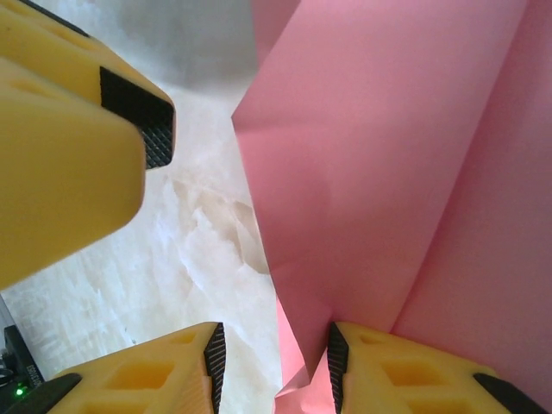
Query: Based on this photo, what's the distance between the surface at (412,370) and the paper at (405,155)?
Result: Close to 4.6 cm.
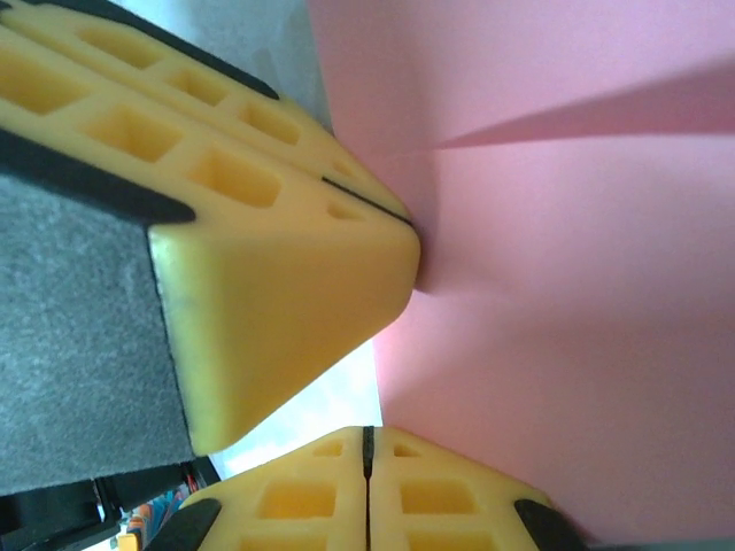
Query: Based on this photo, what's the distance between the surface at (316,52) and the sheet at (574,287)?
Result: Close to 5.9 cm.
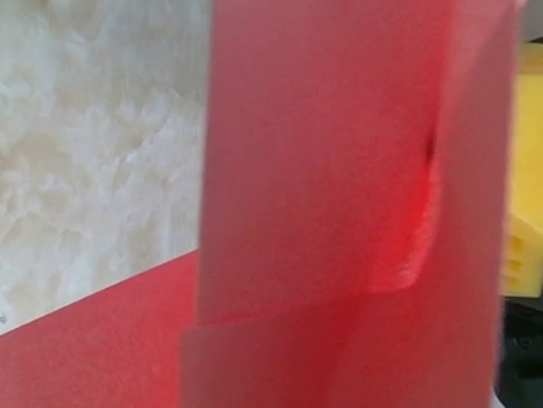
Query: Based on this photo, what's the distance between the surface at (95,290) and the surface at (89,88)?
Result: Close to 11.5 cm.
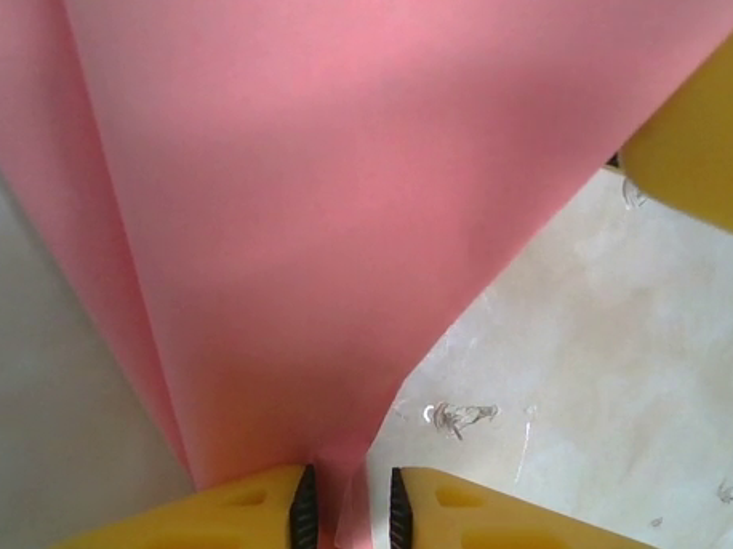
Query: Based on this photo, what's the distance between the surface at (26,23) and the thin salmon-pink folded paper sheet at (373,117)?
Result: Close to 4.4 cm.
